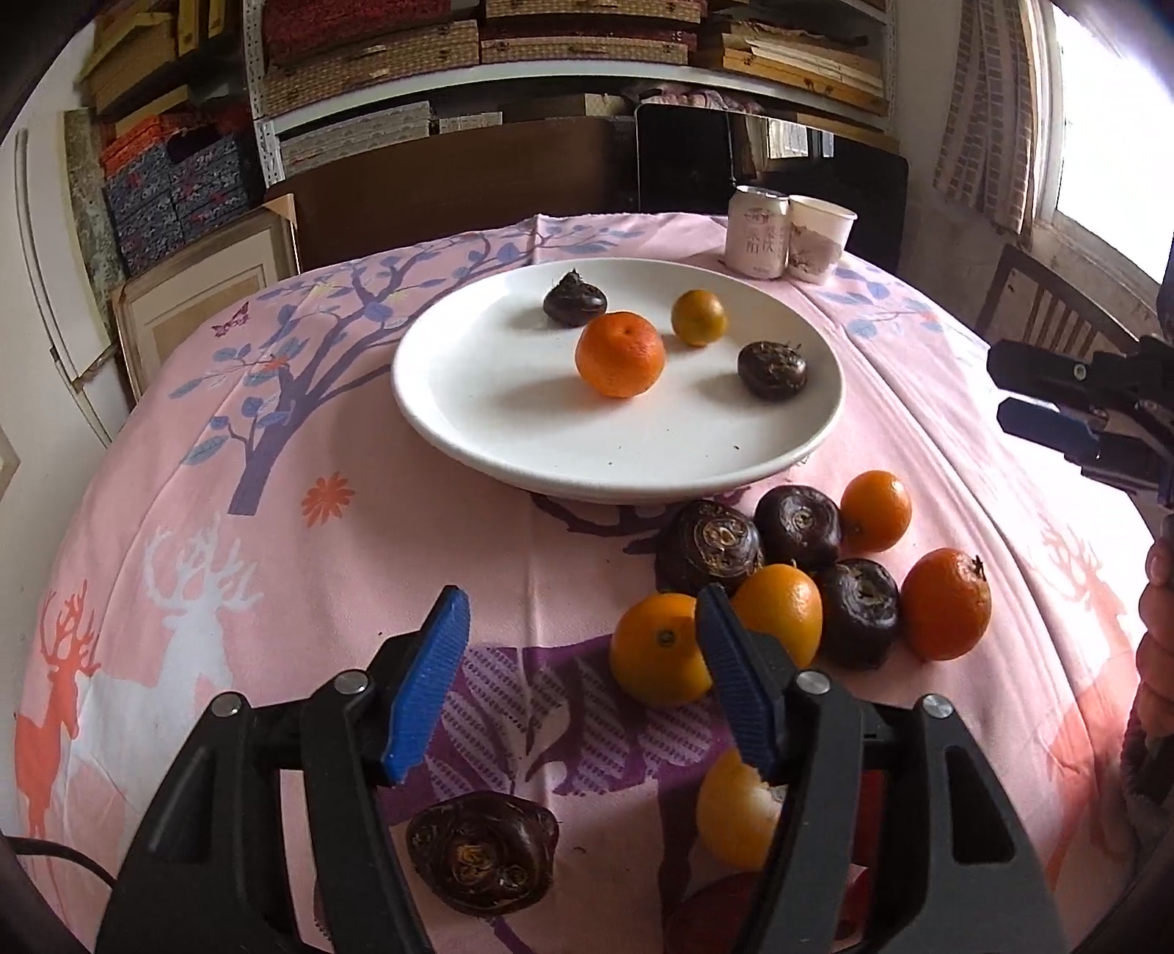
If a robot cleared objects in order of distance from the camera, farthest first, would the smooth yellow-orange fruit at (780, 601) be cleared before the orange at (621, 349)? no
If the image centre were the origin and the x-axis pointed left, would the cloth at (266, 521)'s x value be positive or negative? positive
Zoomed in at the bottom of this image and scrolling up, which of the orange at (621, 349) or the smooth yellow-orange fruit at (780, 601) comes into view first? the smooth yellow-orange fruit
If a photographer sorted just the orange at (621, 349) and the smooth yellow-orange fruit at (780, 601) into near and far layers, would the orange at (621, 349) go in the foreground or the background? the background
Measuring sideways from the smooth yellow-orange fruit at (780, 601), which edge of the frame, right or left, could a ruler reach only in the longest distance? left
